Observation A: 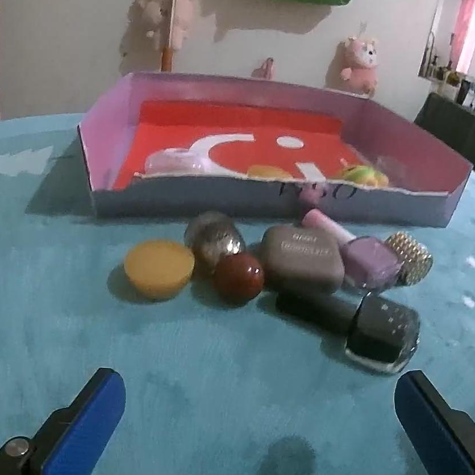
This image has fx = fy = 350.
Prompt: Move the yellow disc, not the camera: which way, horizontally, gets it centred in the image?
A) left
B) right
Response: B) right

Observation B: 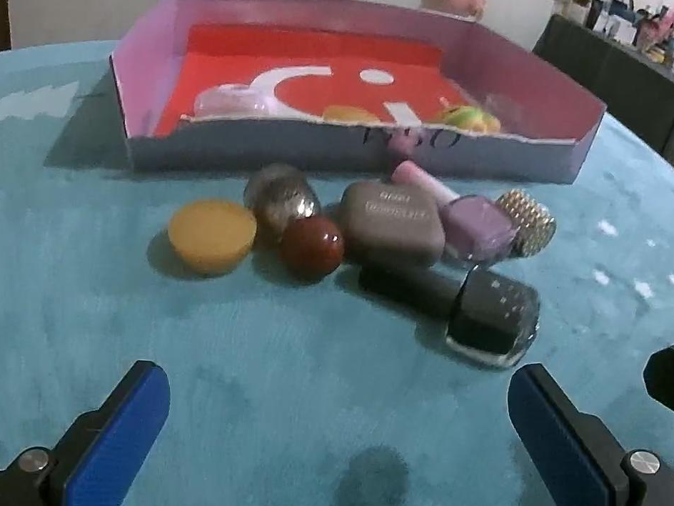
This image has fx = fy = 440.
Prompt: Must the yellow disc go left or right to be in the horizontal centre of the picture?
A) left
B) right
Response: B) right

